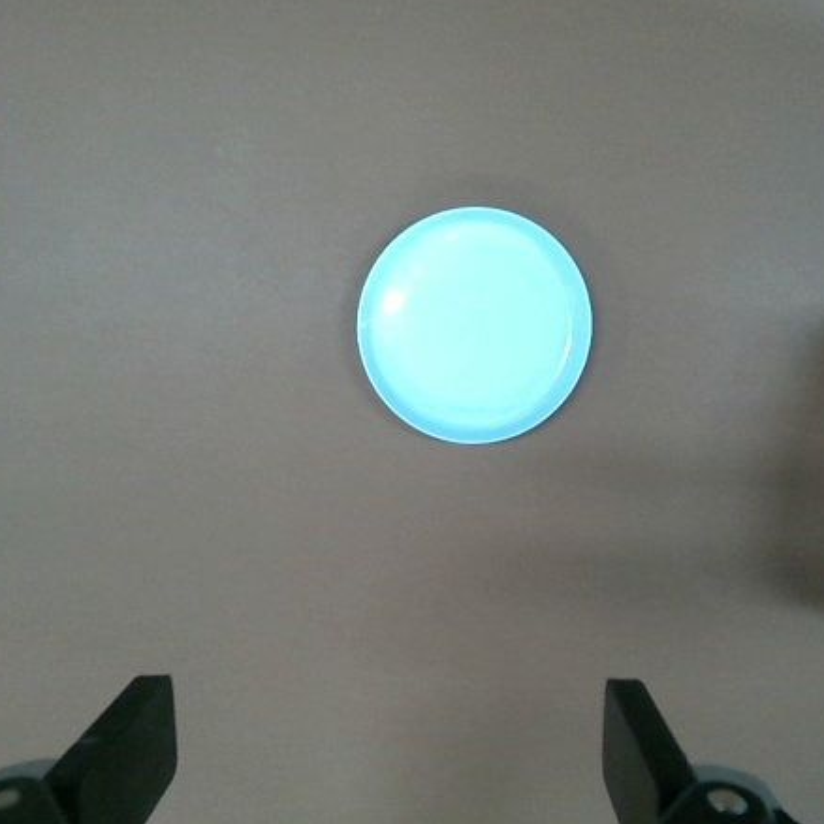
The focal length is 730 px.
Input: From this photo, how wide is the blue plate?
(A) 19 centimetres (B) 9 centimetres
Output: (A)
